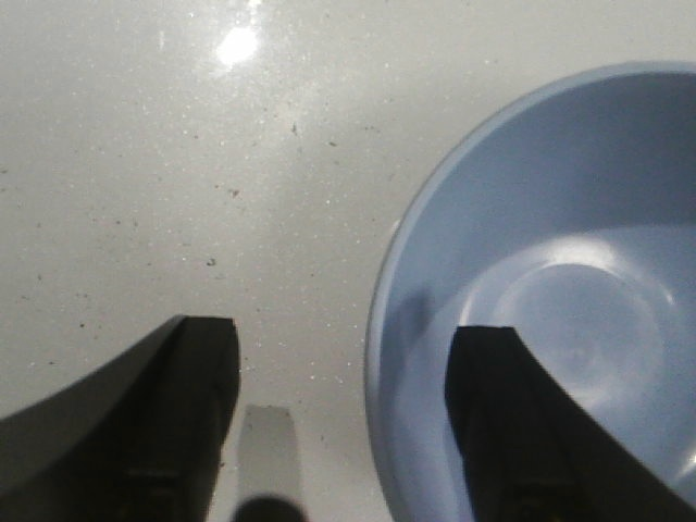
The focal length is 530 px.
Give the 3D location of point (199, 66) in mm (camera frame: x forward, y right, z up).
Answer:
(173, -48, 55)

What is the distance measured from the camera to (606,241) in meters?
0.169

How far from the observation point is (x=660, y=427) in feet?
0.527

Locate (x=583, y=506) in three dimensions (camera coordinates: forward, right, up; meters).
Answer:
(0.070, 0.031, -0.035)

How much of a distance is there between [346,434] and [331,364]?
2.0 cm

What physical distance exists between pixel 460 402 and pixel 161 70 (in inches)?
5.42

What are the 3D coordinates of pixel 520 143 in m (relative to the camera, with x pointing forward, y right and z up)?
(0.129, 0.041, 0.023)

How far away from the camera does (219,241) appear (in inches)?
6.50

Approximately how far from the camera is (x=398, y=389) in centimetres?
12.6

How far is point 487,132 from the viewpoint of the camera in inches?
4.62

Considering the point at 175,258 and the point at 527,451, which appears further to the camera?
the point at 175,258

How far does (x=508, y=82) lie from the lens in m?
0.177

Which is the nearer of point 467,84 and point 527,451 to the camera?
point 527,451

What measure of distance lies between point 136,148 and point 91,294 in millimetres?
47

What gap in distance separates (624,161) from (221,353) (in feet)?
0.386

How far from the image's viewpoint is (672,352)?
0.164 m

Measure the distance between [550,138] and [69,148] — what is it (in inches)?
5.58

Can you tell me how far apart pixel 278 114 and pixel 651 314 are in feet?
0.434

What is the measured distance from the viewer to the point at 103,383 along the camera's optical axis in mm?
84

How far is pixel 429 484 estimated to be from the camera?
12.6 centimetres
